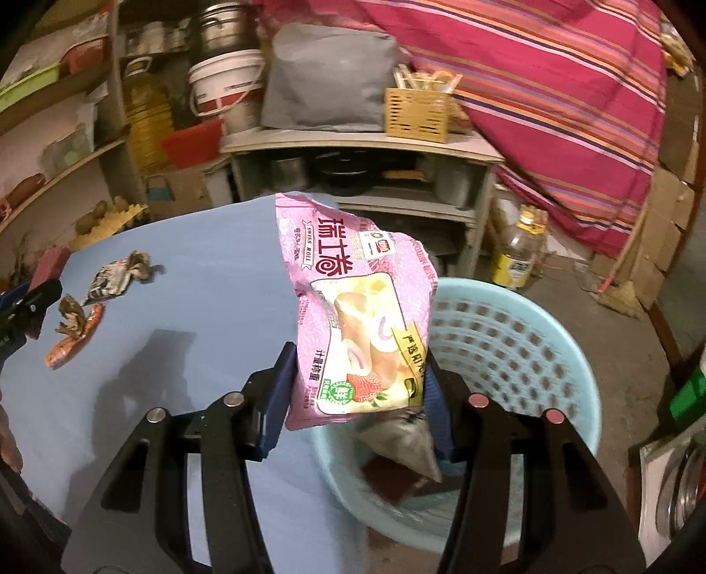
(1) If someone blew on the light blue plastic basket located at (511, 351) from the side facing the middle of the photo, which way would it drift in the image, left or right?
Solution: Right.
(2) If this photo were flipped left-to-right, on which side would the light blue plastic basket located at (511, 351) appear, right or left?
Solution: Left.
